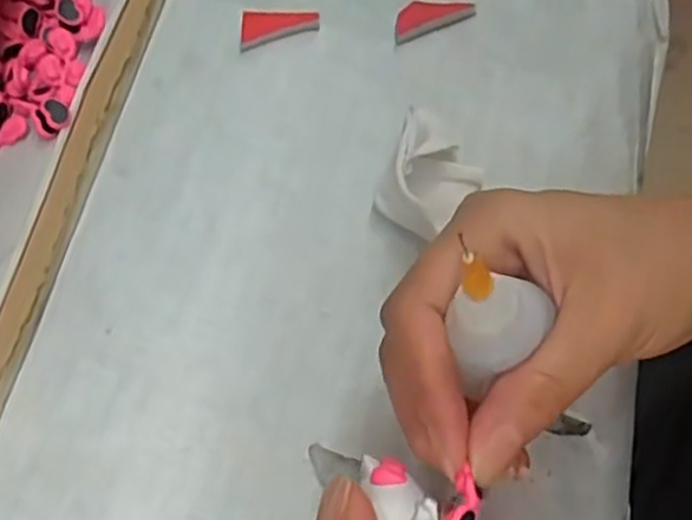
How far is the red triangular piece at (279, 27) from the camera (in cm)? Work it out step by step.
Endpoints: (240, 27), (316, 27)
True size ≈ 3.3 cm
Size in pixels = 316 − 240 = 76 px
Focal length ≈ 760 px
Distance from the camera = focal length × true size ÷ size in pixels = 760 × 3.3 ÷ 76 = 33.0 cm
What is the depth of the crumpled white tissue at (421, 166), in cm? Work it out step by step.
Endpoints: (405, 116), (482, 188)
True size ≈ 4.0 cm
Size in pixels = √((482 − 405)² + (188 − 116)²) = 105 px
Distance from the camera = focal length × true size ÷ size in pixels = 760 × 4.0 ÷ 105 = 29.0 cm
